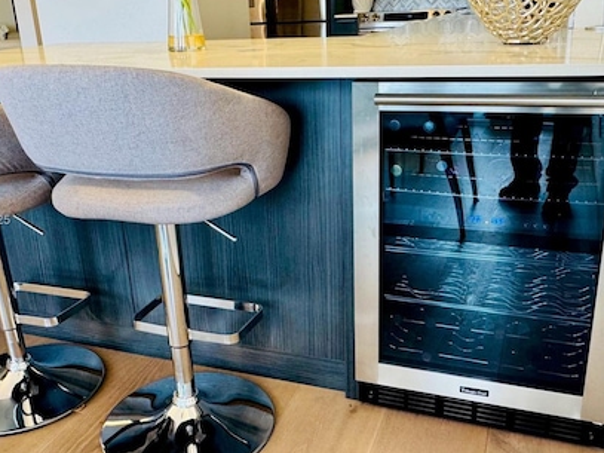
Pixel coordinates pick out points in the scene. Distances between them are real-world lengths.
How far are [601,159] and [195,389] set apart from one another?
3.66 ft

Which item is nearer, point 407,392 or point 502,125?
point 502,125

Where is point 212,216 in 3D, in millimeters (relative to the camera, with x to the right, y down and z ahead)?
(-182, -21, 1242)

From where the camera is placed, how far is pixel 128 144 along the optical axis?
3.64 ft

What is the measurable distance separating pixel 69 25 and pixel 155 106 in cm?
219

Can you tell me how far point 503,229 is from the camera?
1.42m

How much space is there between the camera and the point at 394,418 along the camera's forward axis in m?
1.63

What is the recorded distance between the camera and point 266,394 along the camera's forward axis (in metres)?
1.73

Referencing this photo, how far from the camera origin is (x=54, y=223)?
6.41 feet

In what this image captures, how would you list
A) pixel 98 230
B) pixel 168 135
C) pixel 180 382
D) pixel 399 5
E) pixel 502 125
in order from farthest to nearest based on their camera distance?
pixel 399 5
pixel 98 230
pixel 180 382
pixel 502 125
pixel 168 135

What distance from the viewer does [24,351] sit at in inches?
71.4

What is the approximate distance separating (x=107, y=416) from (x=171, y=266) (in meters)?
0.52

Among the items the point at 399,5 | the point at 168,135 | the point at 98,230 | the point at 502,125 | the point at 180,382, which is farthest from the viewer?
the point at 399,5

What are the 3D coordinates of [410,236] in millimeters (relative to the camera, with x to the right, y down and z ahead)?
(266, 25, 1498)

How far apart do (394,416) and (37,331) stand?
129cm

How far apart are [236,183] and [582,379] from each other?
3.06 feet

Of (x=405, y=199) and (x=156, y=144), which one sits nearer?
(x=156, y=144)

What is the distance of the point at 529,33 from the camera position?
1414 mm

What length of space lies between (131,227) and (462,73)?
110 cm

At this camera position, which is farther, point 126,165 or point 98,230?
point 98,230

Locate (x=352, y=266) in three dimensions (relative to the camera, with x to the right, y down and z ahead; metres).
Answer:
(0.13, 0.10, 1.55)

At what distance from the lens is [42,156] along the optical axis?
1204mm

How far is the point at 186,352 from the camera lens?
1.54 m
